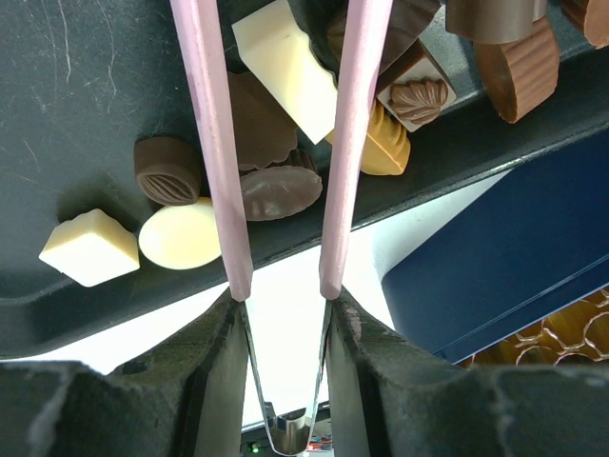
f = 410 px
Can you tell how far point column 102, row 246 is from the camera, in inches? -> 6.0 in
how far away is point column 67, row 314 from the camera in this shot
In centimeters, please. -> 19.0 cm
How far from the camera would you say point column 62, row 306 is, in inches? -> 7.6 in
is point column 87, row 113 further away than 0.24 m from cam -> no
